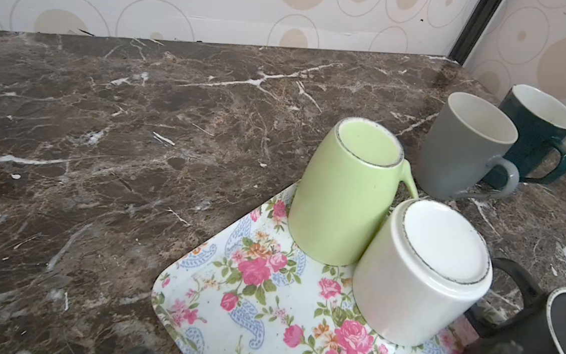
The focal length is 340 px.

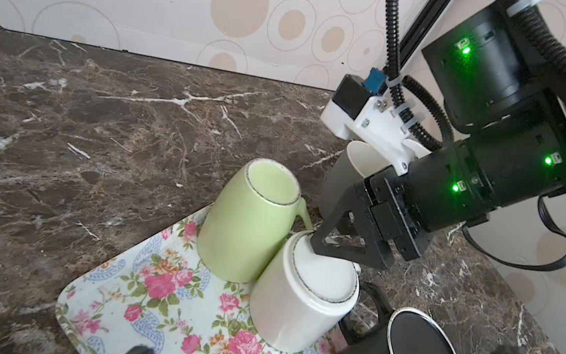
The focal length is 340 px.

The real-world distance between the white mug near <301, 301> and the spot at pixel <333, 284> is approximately 36 millimeters.
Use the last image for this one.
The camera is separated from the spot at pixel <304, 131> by 608 millimeters.
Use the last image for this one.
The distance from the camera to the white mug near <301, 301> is 281 millimeters.
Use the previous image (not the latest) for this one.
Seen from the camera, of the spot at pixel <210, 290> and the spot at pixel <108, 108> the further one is the spot at pixel <108, 108>.
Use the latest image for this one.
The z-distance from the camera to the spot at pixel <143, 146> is 426 millimeters.
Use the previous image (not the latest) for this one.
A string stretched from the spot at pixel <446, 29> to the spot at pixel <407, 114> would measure 339 millimeters.
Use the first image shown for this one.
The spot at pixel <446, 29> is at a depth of 710 millimeters.
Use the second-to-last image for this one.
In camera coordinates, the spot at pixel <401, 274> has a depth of 224 millimeters.
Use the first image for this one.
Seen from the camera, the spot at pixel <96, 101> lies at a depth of 378 millimeters.
